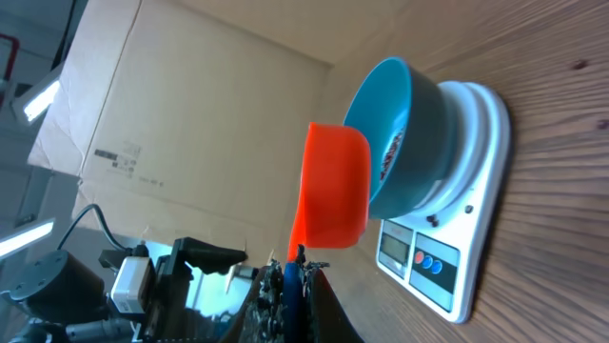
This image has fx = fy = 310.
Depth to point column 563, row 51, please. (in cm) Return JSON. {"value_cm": 24.4}
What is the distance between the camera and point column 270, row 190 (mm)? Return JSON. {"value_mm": 1083}
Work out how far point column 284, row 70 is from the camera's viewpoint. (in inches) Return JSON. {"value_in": 40.6}
